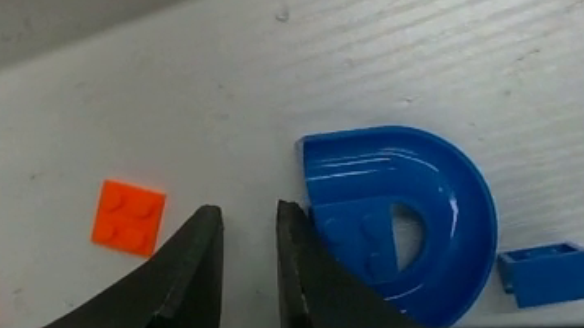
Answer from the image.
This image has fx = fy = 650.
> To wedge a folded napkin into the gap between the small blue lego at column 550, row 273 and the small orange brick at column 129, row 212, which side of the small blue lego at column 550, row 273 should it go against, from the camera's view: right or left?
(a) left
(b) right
(a) left
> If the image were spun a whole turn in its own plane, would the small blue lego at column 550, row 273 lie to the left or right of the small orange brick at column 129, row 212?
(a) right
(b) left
(a) right
